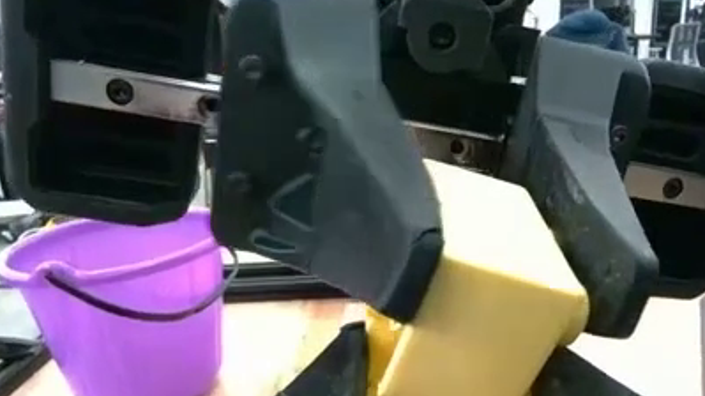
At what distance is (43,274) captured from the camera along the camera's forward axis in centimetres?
36.3

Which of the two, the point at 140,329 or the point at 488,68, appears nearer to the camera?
the point at 488,68

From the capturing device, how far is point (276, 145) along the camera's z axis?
10.5cm

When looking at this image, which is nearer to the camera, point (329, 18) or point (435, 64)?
point (329, 18)

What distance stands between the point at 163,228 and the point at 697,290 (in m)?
0.43

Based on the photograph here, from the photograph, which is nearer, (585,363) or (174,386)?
(585,363)

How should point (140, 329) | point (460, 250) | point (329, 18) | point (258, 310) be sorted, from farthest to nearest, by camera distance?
point (258, 310) > point (140, 329) > point (329, 18) > point (460, 250)

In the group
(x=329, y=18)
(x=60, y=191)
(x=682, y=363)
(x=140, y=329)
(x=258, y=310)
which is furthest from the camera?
(x=258, y=310)

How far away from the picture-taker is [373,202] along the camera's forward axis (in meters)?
0.08

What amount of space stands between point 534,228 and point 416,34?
0.221 ft

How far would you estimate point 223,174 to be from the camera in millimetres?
110

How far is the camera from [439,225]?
0.07 m

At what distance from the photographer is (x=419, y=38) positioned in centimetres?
13.3

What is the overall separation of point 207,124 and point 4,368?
1.622ft

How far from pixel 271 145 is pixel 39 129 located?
0.06m

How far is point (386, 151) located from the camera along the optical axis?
8.2 centimetres

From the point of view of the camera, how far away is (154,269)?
14.88 inches

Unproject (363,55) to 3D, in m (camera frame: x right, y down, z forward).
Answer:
(0.002, -0.025, 0.102)

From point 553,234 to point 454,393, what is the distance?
28 millimetres

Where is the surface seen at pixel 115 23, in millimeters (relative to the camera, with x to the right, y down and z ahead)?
(-47, -35, 121)

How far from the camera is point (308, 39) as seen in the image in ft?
0.34

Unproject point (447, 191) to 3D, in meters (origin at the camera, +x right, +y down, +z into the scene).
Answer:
(0.015, -0.001, 0.086)

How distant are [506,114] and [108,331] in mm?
338
